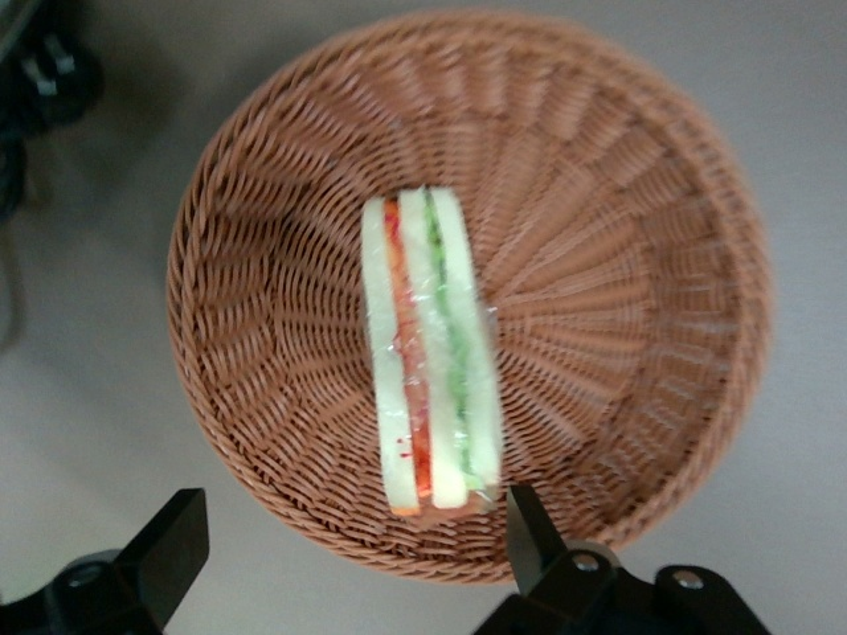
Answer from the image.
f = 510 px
- open gripper how much for the sandwich in millimeters? Tell me briefly.
- Something like 51mm.
- Need the farther of the sandwich and the basket from the camera. Tell me briefly.
- Farther: the basket
- Determine the length of the sandwich. [millimeters] Tell me briefly.
- It's about 145mm long.
